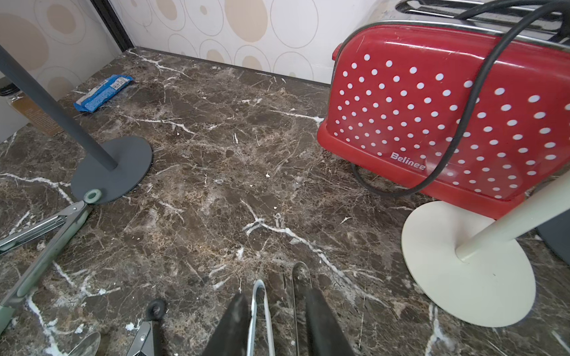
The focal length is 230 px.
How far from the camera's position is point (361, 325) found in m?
0.25

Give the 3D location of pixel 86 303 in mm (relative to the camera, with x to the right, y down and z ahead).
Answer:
(-251, 148, 276)

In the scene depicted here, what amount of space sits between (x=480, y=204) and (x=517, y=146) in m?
0.09

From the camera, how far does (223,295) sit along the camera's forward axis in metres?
0.28

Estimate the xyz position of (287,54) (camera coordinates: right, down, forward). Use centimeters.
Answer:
(0.4, -26.5, 51.2)

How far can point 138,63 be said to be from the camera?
1.911 feet

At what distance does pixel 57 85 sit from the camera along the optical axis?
1.836ft

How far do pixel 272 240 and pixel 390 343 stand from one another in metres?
0.17

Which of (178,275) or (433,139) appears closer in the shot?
(433,139)

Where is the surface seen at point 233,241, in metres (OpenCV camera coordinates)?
(-0.072, 0.083, 0.311)

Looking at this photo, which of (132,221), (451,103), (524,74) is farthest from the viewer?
(132,221)

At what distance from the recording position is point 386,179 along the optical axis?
352 mm

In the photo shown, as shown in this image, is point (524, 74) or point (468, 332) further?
point (468, 332)

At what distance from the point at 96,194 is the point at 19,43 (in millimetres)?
452

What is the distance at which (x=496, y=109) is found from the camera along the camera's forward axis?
0.21 m

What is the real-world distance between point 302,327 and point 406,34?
0.30 metres

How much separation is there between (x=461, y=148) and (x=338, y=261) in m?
0.18

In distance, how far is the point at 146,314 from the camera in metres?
0.27

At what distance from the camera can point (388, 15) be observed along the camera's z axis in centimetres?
23.2

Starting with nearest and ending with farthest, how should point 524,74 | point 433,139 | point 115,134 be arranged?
1. point 524,74
2. point 433,139
3. point 115,134

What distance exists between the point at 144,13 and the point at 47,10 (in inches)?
8.19

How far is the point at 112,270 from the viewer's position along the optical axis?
296 millimetres

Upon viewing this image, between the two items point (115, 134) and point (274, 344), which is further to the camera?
point (115, 134)
